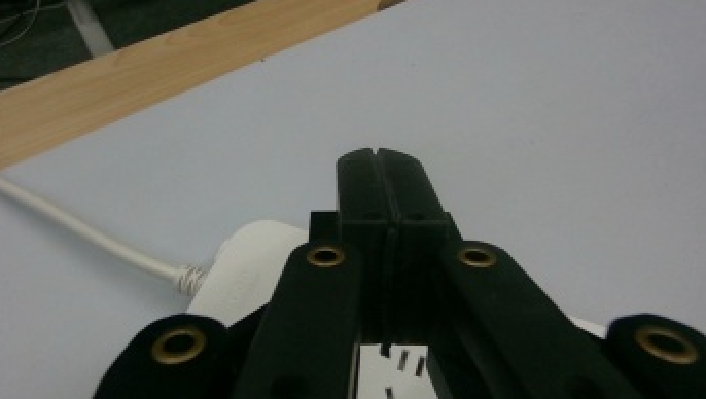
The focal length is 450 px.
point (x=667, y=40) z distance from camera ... 13.4 in
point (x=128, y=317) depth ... 7.6 in
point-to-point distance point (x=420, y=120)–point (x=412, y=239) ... 8.0 in
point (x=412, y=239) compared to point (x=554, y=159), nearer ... Point (x=412, y=239)
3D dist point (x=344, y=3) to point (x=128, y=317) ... 12.0 in
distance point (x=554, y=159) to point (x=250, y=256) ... 7.3 in
